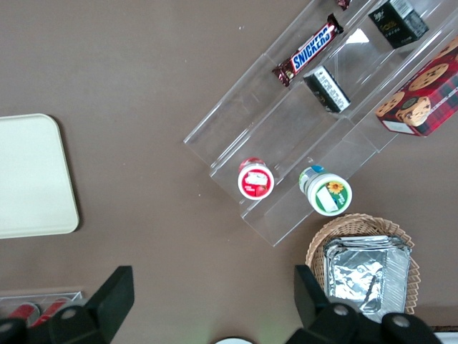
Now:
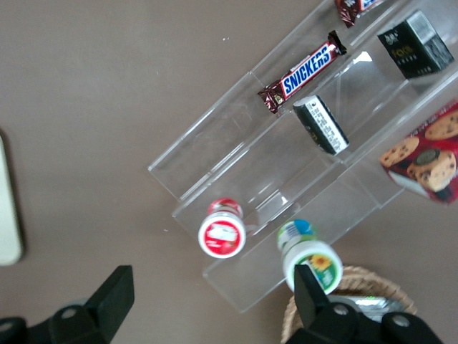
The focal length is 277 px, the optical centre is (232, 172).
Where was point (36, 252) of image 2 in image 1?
[91, 222]
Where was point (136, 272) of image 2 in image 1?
[176, 233]
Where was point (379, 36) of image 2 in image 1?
[369, 15]
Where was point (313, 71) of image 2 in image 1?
[317, 48]
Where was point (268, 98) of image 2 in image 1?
[280, 74]
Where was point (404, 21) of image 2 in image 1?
[387, 2]
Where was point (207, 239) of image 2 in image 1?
[244, 184]
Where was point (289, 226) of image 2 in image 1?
[307, 171]
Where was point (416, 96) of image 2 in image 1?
[401, 61]
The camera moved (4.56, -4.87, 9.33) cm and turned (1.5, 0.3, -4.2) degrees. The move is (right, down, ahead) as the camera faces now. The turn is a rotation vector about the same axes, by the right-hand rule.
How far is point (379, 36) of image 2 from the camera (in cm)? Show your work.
In image 1: (369, 15)
Lens distortion: small
With the camera's turn undone = (369, 15) rotated by (-1.5, -0.3, 4.2) degrees = (376, 35)
Disparity in x = 376 - 379 = -3 px, too small to triangulate
Depth by eye ~ 34.9 cm
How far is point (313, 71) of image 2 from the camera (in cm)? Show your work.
In image 1: (317, 48)
Lens distortion: small
With the camera's turn undone = (317, 48) rotated by (-1.5, -0.3, 4.2) degrees = (323, 63)
Disparity in x = 323 - 313 = 10 px
Pixels from centre = 323 - 232 = 91 px
Depth = (focal length * move right - pixels from centre * move ahead) / disparity = (277 * 4.56 - 91 * 9.33) / 10 = (1263.12 - 849.03) / 10 = 414.09 / 10 = 41.4 cm
